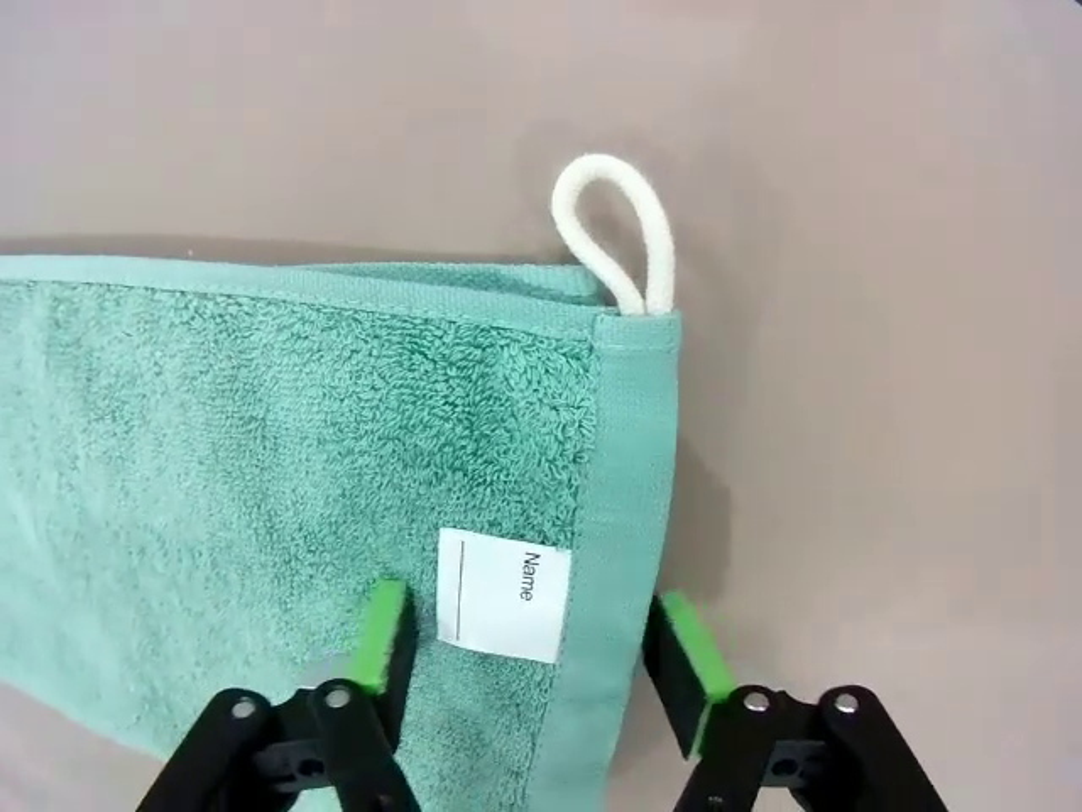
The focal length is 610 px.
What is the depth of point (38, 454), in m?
0.134
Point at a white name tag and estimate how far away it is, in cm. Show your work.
Pixel: (501, 587)
Edges: (438, 585), (565, 606)
Apparent size = sqrt((565 - 438)^2 + (606 - 585)^2) = 129 px
Physical size ≈ 2.8 cm
Distance = focal length * physical size / apparent size = 610 * 2.8 / 129 = 13.2 cm
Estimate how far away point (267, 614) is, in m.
0.137
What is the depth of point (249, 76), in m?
0.120
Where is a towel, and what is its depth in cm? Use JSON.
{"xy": [242, 444], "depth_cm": 12.8}
